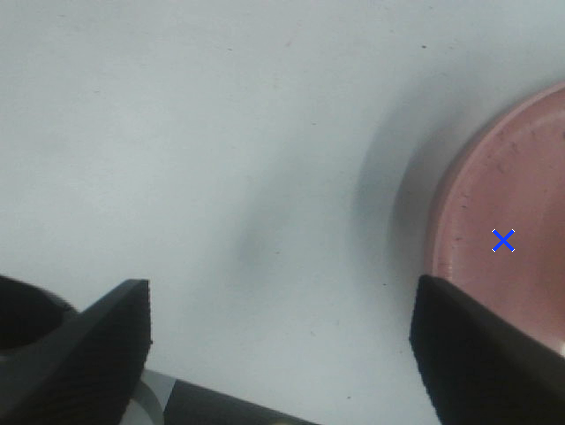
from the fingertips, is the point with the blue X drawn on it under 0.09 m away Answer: No
